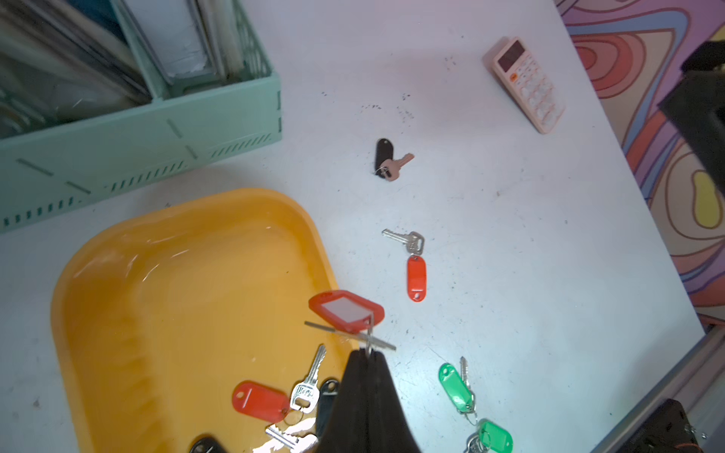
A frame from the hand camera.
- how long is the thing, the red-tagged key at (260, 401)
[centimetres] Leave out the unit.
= 5.0
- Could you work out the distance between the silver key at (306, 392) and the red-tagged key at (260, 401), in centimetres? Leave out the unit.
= 3.9
